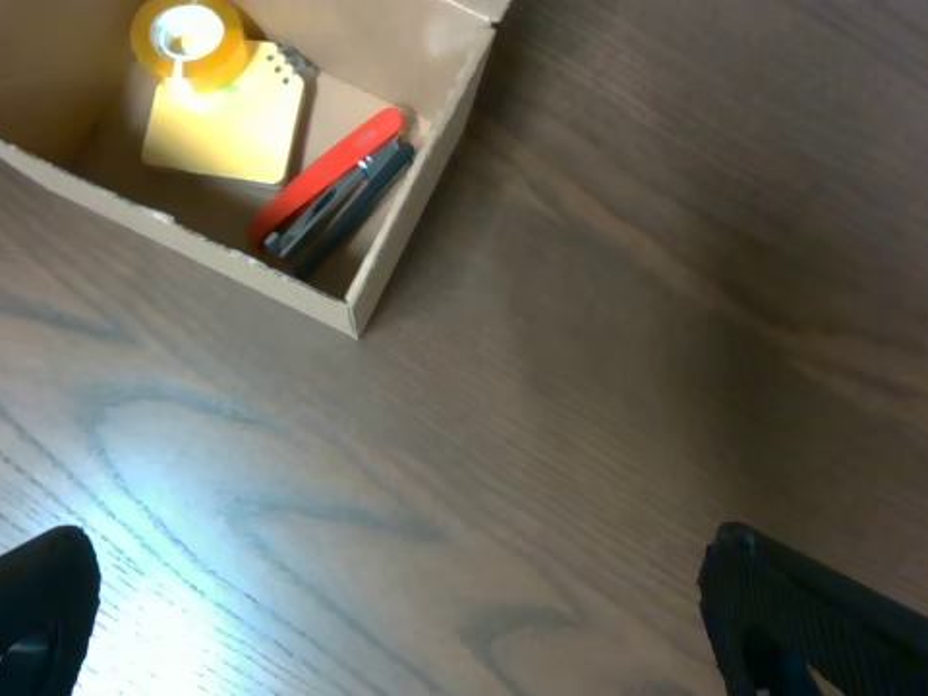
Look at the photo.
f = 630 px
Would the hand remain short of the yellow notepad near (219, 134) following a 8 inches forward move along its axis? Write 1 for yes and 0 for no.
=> 1
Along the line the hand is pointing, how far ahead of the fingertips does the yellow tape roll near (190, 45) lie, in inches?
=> The yellow tape roll near (190, 45): 11.7 inches.
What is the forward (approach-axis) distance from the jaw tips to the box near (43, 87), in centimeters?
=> 25.0 centimeters more.
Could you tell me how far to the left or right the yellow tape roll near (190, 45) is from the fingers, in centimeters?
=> That's 11.0 centimeters to the left.
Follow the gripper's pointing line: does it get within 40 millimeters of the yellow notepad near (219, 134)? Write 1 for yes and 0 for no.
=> 0
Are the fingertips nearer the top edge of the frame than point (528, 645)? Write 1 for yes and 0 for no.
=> 1.
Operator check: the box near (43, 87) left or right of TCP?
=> Left, no doubt.
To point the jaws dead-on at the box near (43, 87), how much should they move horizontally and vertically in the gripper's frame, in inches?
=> You'd move 6.7 inches to the left and 2.3 inches up.
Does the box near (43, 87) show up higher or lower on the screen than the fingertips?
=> In the image, the box near (43, 87) appears higher than the fingertips.
